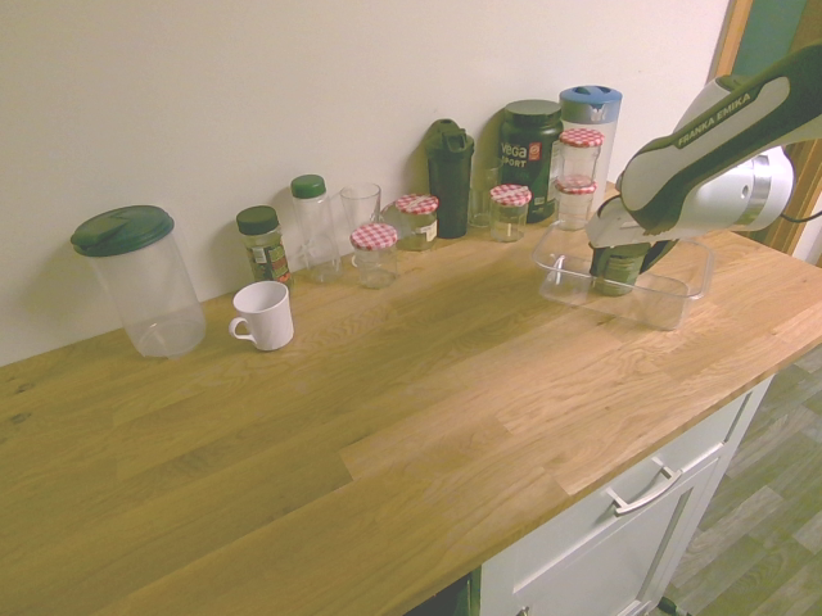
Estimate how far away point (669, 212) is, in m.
0.54
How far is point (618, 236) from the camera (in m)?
0.73
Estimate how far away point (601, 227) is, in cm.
71.2
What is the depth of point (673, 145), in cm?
51.3
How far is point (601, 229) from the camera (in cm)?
71.3
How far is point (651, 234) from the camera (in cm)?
74.3
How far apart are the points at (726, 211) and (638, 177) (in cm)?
9.8
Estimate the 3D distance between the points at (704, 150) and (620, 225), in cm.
24.3
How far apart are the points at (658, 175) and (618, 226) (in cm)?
18.9
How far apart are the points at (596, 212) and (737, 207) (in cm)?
20.2
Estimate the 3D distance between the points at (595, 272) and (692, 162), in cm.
35.4
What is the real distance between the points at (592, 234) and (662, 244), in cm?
14.8
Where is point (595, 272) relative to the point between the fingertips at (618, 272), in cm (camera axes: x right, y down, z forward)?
-4.7, 0.1, -2.0
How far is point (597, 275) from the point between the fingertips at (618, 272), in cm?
5.3
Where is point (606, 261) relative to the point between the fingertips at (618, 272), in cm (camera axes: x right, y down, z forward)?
-4.2, -1.4, -5.7
